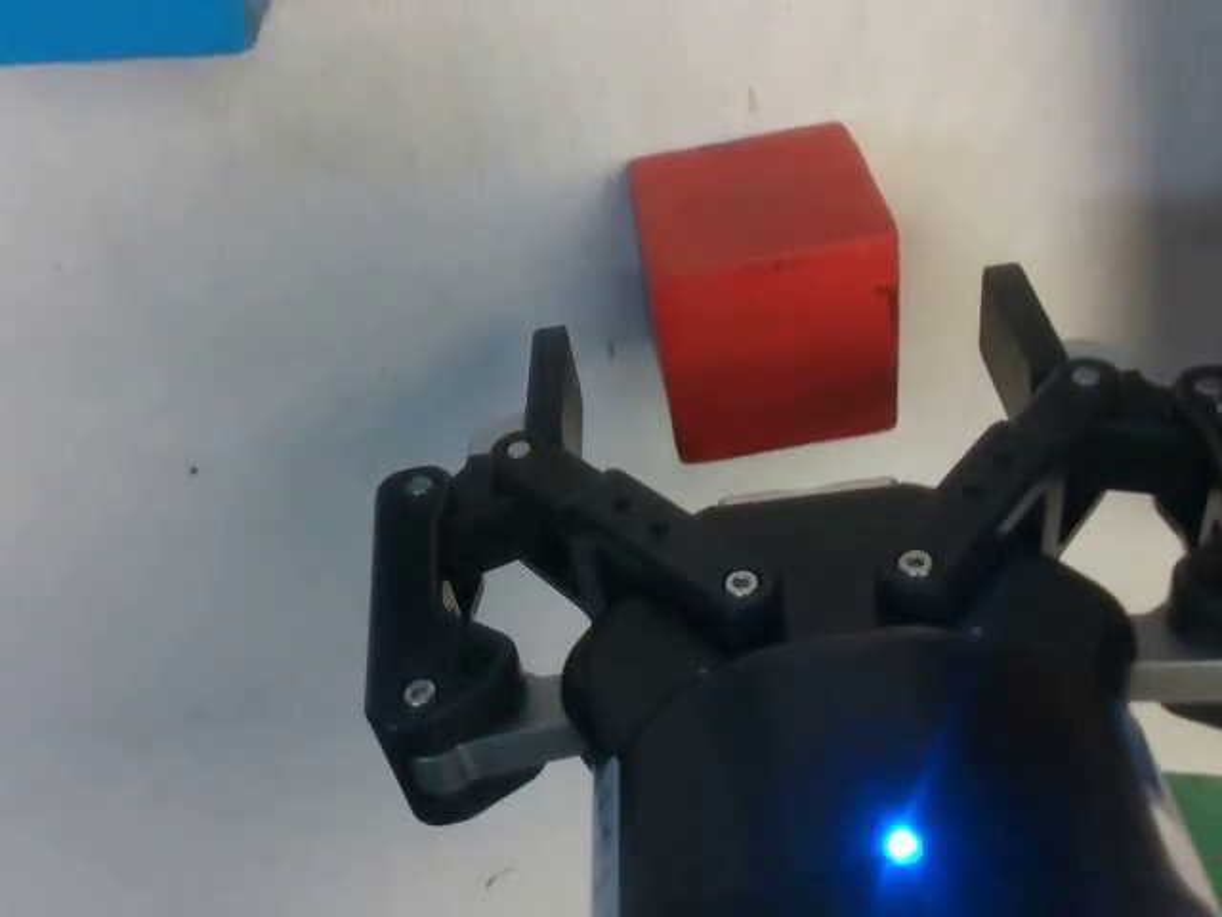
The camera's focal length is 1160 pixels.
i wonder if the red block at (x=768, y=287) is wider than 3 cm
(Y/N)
Y
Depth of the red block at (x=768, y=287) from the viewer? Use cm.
In camera coordinates, the red block at (x=768, y=287) has a depth of 22.0 cm.
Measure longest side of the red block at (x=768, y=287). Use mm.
Judging from the image, the red block at (x=768, y=287) is about 67 mm long.
